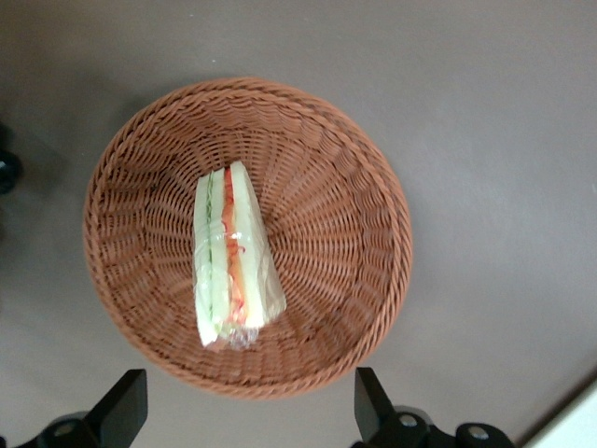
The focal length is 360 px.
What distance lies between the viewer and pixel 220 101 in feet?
0.97

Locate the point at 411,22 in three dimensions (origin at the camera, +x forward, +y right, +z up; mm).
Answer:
(310, 96, 178)

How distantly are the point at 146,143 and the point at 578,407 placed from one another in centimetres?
50.8

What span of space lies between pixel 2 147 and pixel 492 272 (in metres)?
0.51

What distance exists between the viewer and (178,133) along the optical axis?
0.32 meters

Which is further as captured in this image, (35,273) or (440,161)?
(35,273)

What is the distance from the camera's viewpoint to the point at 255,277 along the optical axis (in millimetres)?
268

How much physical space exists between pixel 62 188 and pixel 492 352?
1.571 ft

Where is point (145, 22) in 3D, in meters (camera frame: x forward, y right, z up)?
(0.326, -0.141, 0.187)

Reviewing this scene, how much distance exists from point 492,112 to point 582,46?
0.278 feet

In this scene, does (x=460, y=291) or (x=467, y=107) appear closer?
(x=467, y=107)

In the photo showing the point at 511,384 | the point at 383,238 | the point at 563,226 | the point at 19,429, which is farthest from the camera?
the point at 19,429

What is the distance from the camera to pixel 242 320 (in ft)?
0.84

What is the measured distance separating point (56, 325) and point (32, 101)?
243 millimetres

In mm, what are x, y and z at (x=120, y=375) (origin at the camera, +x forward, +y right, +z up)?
(420, -211, -172)

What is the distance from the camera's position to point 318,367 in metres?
0.35

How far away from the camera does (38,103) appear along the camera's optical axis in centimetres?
35.1

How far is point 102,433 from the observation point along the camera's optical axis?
10.0 centimetres

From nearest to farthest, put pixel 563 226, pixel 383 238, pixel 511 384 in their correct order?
pixel 383 238, pixel 563 226, pixel 511 384

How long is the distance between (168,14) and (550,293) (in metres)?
0.45

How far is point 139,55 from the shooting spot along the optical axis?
13.12 inches

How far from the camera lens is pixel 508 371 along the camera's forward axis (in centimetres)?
38.2

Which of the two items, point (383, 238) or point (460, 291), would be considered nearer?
point (383, 238)
